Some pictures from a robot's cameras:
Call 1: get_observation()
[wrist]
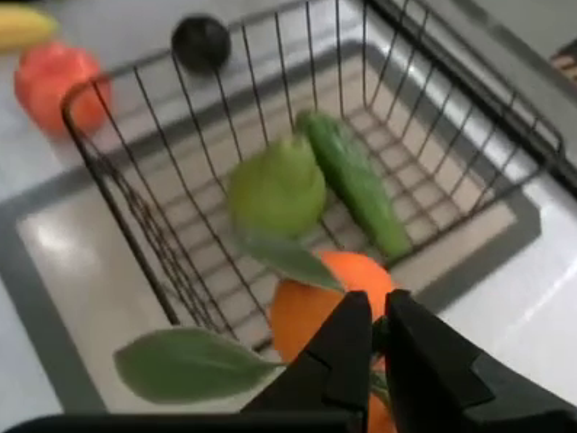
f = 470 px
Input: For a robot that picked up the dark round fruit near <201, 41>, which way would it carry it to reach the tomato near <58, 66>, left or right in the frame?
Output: left
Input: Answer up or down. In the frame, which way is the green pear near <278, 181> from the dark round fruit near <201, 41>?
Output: down
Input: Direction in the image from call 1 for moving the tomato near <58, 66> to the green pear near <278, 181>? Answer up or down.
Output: down
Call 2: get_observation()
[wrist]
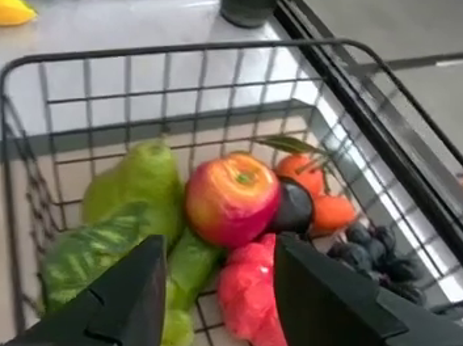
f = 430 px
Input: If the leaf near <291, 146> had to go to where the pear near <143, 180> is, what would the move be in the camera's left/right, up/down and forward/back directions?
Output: 11.7 centimeters left, 3.0 centimeters down, 8.9 centimeters back
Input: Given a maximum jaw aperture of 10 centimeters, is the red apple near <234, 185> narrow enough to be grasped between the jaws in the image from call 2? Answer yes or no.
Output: yes
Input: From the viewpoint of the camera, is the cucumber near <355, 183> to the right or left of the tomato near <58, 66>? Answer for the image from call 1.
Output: right
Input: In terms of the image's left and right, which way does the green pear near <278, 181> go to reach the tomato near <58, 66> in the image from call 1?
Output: left
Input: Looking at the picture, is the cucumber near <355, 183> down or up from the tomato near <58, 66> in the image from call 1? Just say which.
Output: down
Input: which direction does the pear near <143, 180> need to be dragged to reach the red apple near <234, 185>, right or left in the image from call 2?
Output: right
